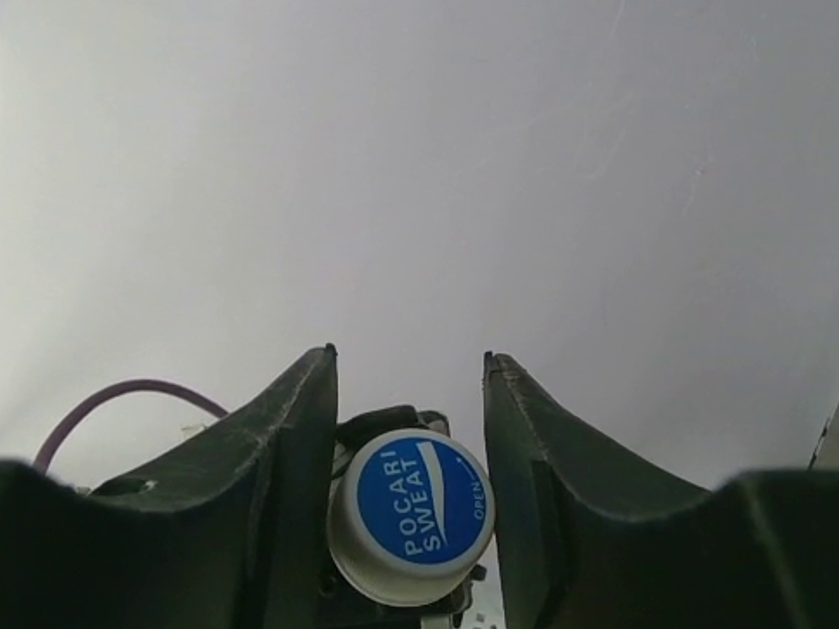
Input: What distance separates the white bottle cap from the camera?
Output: 4.7 inches
